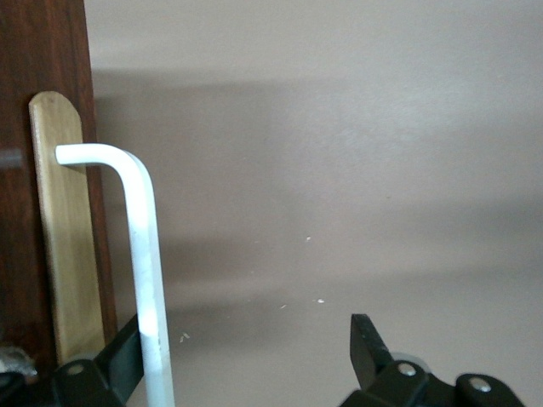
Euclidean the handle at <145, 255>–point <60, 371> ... 4.4 centimetres
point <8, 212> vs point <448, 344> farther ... point <448, 344>
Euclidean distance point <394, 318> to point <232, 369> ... 14.8 centimetres
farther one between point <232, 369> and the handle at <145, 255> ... point <232, 369>
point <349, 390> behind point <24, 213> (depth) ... 16.7 centimetres
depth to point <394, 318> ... 28.4 centimetres
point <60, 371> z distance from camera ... 10.3 centimetres
